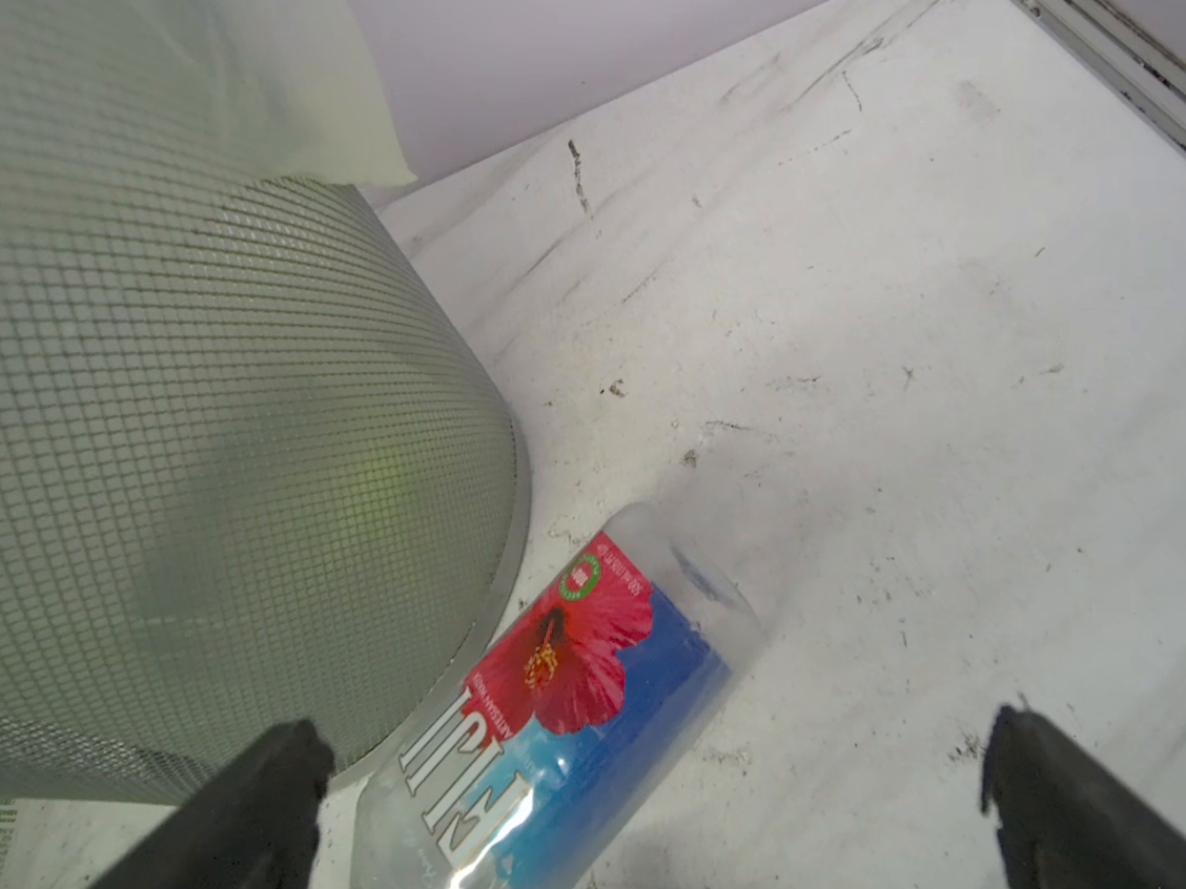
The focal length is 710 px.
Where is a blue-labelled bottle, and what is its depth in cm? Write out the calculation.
Pixel: (515, 773)
Opposite edges: (418, 712), (591, 864)
Span in the image = sqrt((591 - 418)**2 + (864 - 712)**2) = 230 px
Physical span ~ 7.1 cm
Distance from the camera = focal length * physical span / span in the image = 710 * 7.1 / 230 = 21.9 cm
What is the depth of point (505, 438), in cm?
32.4
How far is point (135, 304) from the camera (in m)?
0.153
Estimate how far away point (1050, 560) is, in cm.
25.2
